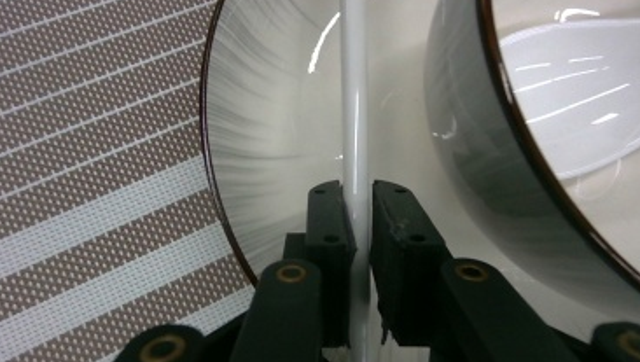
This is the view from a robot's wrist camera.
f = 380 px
[INFO] nearer the camera, the surface at column 329, row 139 or the surface at column 520, row 217: surface at column 520, row 217
[INFO] sensor-to-surface at column 139, row 236 distance (cm): 11.9
[INFO] distance the surface at column 88, row 88 to the surface at column 16, row 107 (cm): 2.2
